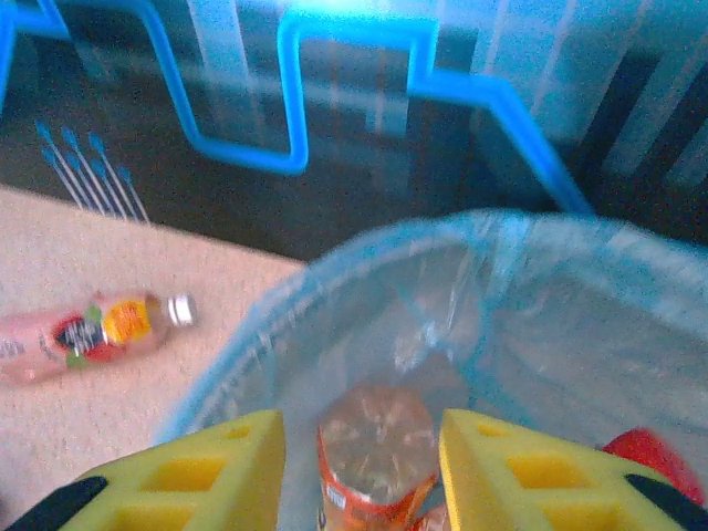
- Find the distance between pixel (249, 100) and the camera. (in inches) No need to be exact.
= 15
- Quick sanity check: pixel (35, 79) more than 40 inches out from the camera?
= No
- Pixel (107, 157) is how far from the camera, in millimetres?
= 494
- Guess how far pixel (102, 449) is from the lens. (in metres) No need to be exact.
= 0.40
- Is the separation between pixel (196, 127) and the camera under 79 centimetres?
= Yes
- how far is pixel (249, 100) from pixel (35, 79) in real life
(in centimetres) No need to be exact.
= 24
